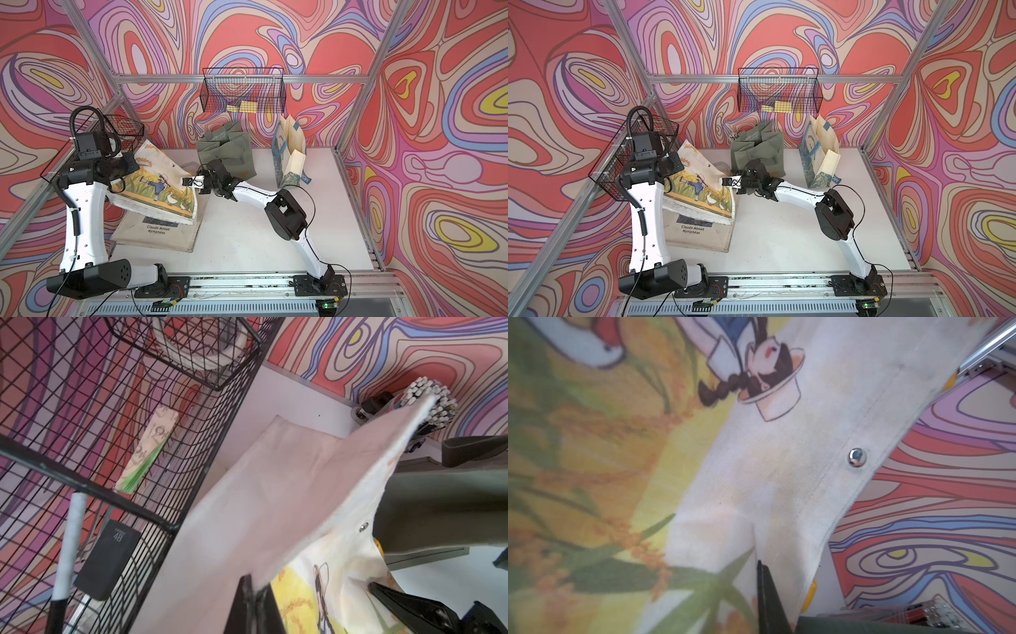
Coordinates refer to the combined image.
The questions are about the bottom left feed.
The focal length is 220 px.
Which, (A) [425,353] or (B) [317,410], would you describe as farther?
(B) [317,410]

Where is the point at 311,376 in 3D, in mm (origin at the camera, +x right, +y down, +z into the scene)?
(150, -243, 561)

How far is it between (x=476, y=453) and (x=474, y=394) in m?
0.256

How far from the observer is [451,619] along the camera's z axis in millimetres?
233

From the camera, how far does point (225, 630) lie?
6.9 centimetres

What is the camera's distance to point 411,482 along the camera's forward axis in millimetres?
329

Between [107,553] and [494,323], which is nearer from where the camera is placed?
[107,553]

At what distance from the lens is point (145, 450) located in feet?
0.607

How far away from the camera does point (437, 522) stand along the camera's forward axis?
0.320 m

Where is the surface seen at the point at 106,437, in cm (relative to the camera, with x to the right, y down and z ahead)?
(-21.0, -5.1, 30.7)

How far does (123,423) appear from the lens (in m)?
0.326

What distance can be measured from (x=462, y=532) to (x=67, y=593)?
39.6 centimetres

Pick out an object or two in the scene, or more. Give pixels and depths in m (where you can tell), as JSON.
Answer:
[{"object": "marker", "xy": [70, 541], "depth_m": 0.149}, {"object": "tape roll", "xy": [199, 328]}]

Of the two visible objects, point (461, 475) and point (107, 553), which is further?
point (461, 475)

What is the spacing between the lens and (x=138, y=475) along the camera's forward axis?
180 mm

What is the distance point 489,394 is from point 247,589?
0.621 m

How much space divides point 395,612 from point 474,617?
6.8 cm

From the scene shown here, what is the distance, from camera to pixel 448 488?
29.1 cm
